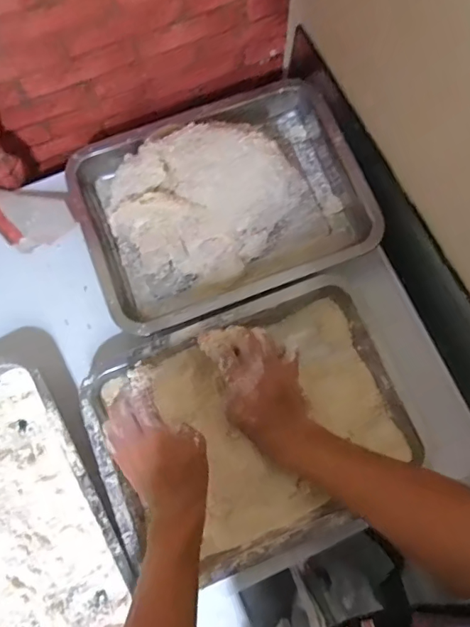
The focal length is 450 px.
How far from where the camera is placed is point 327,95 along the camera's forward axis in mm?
597

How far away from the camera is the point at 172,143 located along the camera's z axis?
0.515 meters

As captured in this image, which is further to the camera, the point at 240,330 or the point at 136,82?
the point at 136,82

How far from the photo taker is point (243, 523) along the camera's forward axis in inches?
19.70

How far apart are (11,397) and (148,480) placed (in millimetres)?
233

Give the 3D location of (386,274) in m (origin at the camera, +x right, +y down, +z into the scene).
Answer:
(0.195, -0.050, 0.586)

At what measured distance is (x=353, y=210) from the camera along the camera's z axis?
57.7 cm

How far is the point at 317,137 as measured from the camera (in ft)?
2.003

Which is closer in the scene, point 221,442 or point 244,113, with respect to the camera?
point 221,442

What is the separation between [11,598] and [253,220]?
1.635 feet

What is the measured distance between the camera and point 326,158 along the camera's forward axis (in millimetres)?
608

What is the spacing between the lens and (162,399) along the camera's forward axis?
1.791ft

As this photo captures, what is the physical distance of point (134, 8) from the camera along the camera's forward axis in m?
0.524

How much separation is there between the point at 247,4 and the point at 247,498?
0.607 metres

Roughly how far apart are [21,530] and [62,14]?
57.0cm

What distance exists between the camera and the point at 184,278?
58.7 centimetres

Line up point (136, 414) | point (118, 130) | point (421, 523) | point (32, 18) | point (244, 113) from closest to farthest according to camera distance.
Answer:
point (421, 523)
point (136, 414)
point (32, 18)
point (244, 113)
point (118, 130)

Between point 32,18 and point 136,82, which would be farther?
point 136,82

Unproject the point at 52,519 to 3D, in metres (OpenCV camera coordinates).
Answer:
(-0.207, 0.233, 0.516)

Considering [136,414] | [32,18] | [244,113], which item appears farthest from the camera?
[244,113]

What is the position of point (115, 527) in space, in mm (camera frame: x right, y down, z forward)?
(-129, 230, 489)

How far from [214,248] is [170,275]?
8.9 centimetres

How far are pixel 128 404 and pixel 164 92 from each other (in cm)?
45.0
